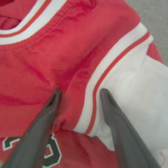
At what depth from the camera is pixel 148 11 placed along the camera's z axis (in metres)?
0.153

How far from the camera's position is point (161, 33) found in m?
0.139

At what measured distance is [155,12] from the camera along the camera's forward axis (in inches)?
6.02

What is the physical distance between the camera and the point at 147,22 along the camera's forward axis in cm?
14.6

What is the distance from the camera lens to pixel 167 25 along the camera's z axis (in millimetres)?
144

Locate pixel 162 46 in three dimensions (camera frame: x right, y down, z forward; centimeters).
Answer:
(8.9, -4.3, 13.2)

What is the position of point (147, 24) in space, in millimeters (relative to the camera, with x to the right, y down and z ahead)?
(79, -74, 144)

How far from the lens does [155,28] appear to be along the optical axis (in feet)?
0.467

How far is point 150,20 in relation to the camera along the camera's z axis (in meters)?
0.147

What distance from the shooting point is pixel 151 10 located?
15.5 centimetres

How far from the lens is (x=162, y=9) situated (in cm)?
15.5
